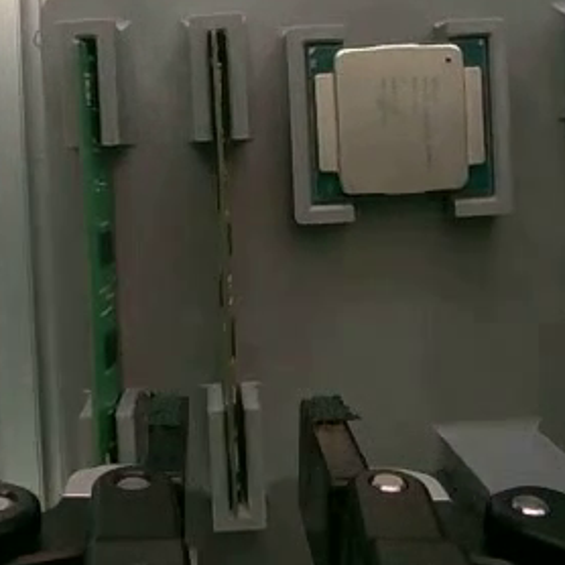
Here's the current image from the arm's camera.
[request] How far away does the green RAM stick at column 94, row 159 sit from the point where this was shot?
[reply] Its depth is about 8.9 in.
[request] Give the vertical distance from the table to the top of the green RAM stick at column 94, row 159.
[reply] It reaches 1.1 in.
